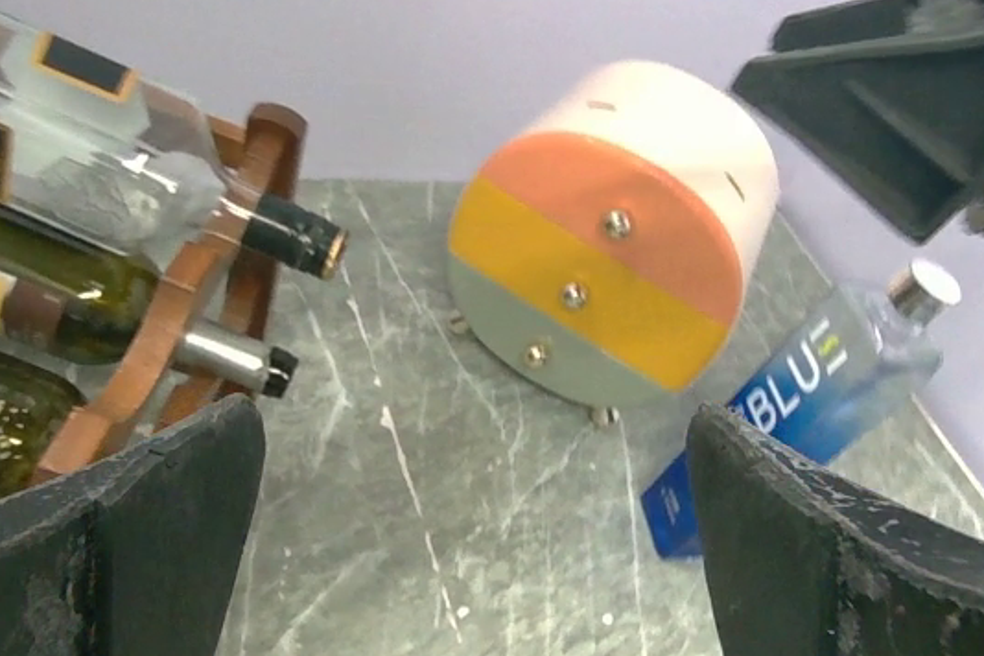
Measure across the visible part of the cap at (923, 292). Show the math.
Physical size ≈ 3.5 cm
Opposite edges: (902, 314), (945, 271)
Size in the image = sqrt((945 - 902)^2 + (314 - 271)^2) = 61 px
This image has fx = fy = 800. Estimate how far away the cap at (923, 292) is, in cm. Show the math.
Depth = focal length * physical size / size in the image = 800 * 3.5 / 61 = 45.9 cm
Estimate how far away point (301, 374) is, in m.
0.64
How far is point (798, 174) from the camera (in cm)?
107.8
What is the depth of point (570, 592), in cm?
59.6
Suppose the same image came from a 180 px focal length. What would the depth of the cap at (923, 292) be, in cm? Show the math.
Depth = focal length * physical size / size in the image = 180 * 3.5 / 61 = 10.3 cm
